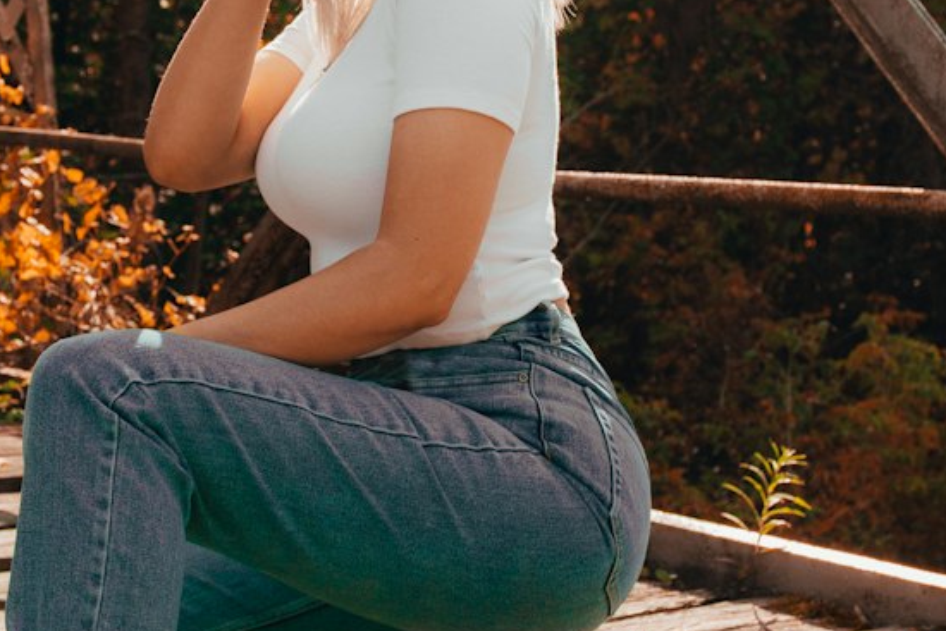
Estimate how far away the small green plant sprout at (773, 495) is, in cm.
315.7
